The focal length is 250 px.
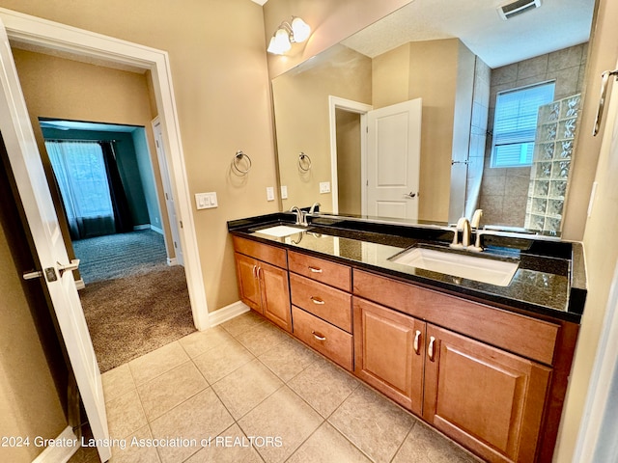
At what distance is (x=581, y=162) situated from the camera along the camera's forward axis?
1033mm

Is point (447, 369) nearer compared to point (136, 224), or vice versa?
point (447, 369)

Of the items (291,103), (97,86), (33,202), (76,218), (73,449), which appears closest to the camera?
(33,202)

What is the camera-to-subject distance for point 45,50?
258cm

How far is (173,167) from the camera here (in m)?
1.90

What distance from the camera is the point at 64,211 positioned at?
3291mm

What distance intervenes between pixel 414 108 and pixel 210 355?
220 centimetres

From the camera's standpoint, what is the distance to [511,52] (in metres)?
1.16

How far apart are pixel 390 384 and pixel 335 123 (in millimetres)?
1825

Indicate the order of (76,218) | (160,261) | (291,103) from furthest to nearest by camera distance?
(76,218), (160,261), (291,103)

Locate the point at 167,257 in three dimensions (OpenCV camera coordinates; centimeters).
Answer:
(-232, 42, 416)

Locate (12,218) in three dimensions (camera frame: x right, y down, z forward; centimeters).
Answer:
(-138, -6, 118)

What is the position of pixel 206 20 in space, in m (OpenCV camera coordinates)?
(-0.78, -1.60, 1.93)

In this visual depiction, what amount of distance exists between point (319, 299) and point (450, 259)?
0.77m

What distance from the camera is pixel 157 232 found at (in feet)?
20.7

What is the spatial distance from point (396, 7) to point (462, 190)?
3.59 feet

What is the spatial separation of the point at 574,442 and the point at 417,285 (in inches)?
23.4

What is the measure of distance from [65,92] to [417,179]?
3964 millimetres

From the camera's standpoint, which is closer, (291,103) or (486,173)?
(486,173)

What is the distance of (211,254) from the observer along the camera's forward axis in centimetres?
219

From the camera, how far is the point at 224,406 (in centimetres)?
146

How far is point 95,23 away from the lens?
1520mm
